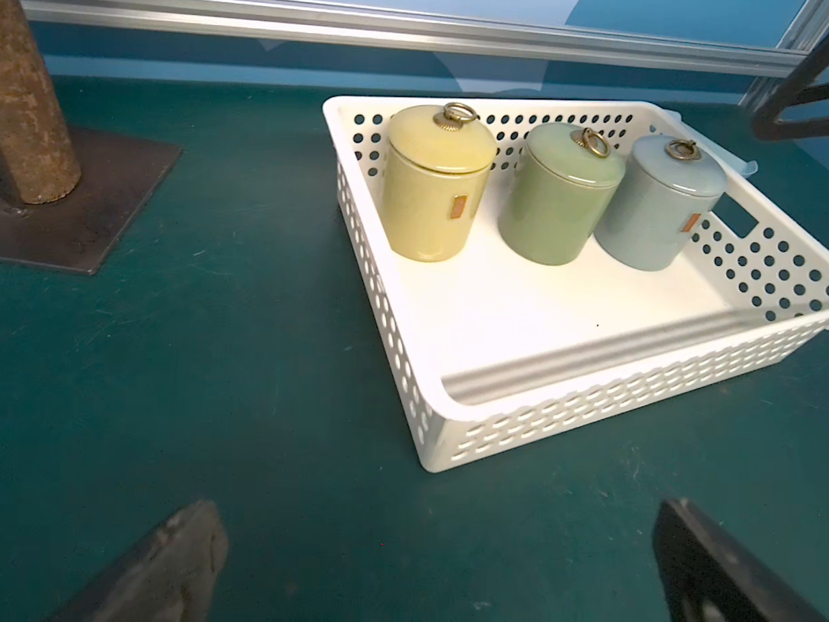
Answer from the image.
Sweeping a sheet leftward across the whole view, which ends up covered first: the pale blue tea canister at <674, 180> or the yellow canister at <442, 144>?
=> The pale blue tea canister
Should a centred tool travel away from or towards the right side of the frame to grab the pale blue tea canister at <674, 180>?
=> Towards
